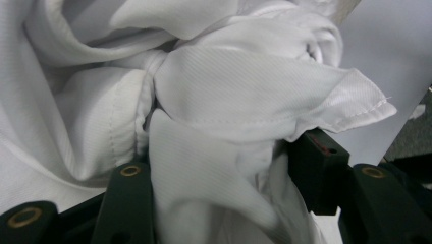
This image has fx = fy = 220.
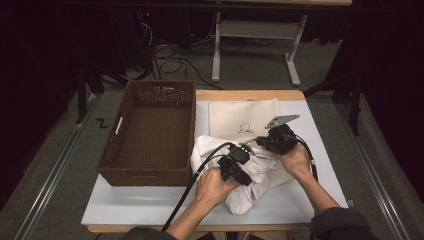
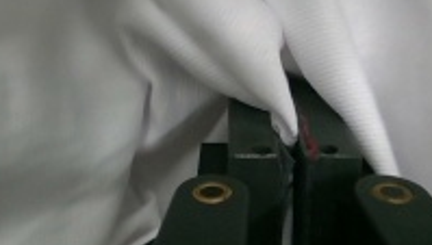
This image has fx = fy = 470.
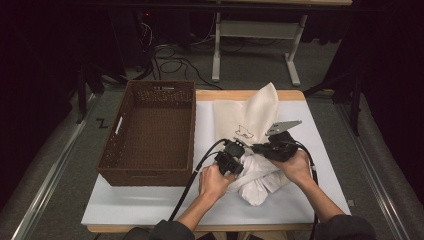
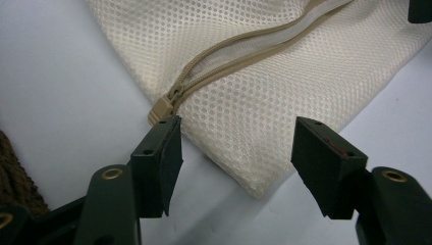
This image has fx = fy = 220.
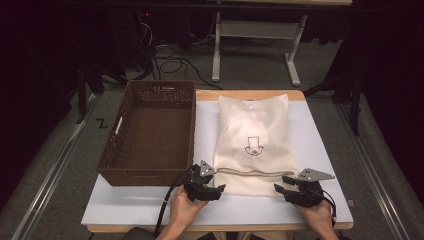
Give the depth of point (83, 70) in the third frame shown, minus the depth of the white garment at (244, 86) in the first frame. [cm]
4.5
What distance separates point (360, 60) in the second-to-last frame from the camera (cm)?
16.9
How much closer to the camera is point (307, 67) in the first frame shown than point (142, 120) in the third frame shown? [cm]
4.4
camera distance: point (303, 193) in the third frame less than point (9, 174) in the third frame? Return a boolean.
true
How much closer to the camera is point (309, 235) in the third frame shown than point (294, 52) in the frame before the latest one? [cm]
8.0
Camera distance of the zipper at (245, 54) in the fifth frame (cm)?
13.6
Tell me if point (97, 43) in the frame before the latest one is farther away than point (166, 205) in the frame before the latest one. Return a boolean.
true
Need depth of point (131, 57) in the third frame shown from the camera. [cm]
12.4
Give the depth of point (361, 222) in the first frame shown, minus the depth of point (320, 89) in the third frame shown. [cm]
-3.3
